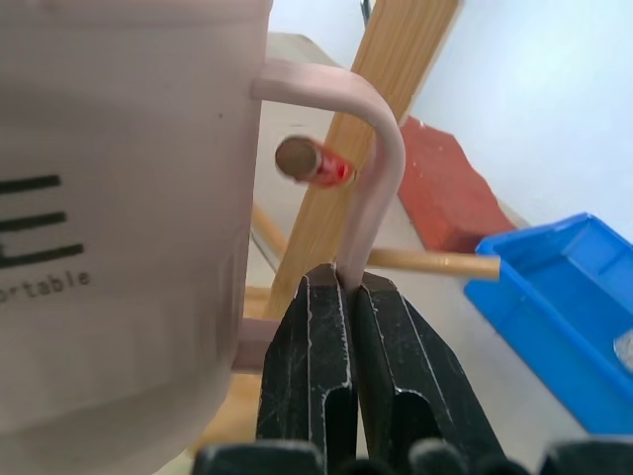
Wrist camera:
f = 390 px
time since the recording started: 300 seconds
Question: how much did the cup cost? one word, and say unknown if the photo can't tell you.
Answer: unknown

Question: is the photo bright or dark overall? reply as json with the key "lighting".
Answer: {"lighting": "bright"}

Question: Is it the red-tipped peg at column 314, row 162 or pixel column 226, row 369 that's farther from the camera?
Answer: Pixel column 226, row 369.

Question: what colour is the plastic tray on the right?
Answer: the tray is blue.

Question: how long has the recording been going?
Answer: 300 seconds

